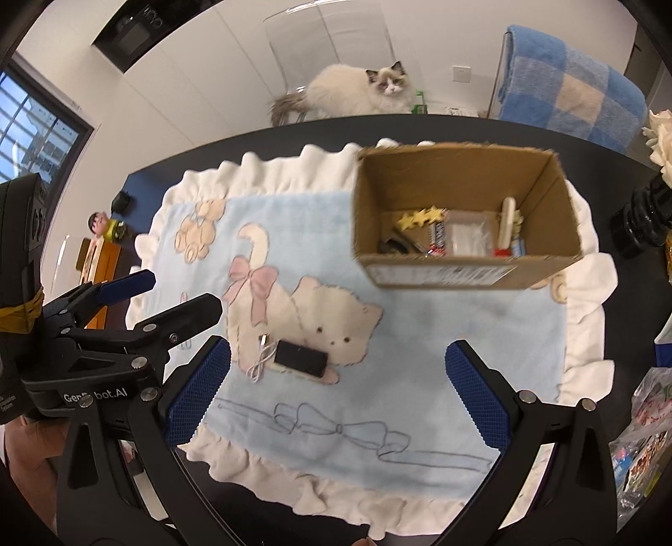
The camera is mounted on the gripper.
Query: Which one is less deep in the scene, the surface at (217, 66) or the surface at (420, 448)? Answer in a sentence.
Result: The surface at (420, 448) is closer to the camera.
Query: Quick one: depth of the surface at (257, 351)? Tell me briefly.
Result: Around 333mm.
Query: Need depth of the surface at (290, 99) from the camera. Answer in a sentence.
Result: It's about 870mm away.
